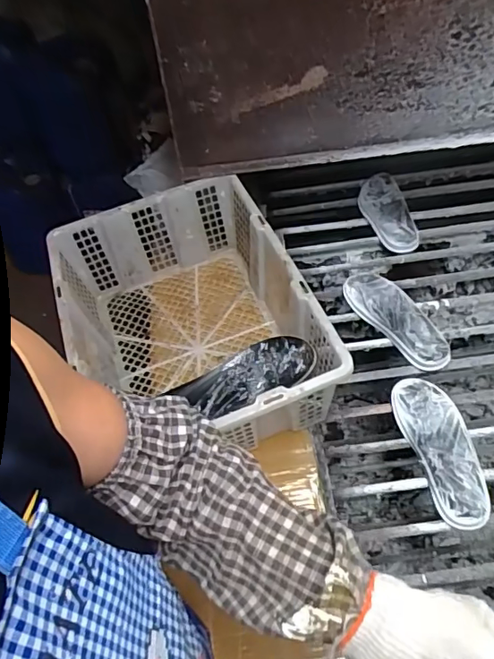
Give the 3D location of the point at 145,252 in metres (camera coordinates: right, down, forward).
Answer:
(-0.195, -0.148, 0.979)

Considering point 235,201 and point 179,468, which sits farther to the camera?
point 235,201

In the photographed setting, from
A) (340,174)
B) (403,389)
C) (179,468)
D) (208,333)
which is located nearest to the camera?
(179,468)

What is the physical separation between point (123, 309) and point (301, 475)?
0.46 metres

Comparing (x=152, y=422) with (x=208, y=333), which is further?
(x=208, y=333)

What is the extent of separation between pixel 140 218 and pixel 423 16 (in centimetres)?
56.7

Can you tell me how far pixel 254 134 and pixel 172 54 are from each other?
0.19 metres

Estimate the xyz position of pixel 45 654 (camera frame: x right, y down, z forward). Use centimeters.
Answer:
(-10.4, 16.6, 26.2)

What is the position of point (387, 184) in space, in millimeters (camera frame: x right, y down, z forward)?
(323, -332, 1171)

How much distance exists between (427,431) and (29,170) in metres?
1.74

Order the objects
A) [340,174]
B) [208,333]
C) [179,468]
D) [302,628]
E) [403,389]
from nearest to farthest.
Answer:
[302,628] < [179,468] < [403,389] < [208,333] < [340,174]

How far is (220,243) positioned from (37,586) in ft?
2.70

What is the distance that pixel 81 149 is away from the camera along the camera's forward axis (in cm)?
182.8

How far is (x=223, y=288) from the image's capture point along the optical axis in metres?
0.98

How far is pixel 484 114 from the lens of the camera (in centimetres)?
92.5

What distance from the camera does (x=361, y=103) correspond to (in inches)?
34.71

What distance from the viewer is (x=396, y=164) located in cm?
124.6

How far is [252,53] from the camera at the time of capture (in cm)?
79.8

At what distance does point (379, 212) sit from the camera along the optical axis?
1135 millimetres

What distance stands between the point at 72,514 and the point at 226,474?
168 millimetres

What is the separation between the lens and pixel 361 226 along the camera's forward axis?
3.717ft

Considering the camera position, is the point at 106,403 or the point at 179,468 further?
the point at 179,468

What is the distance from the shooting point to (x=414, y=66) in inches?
33.30
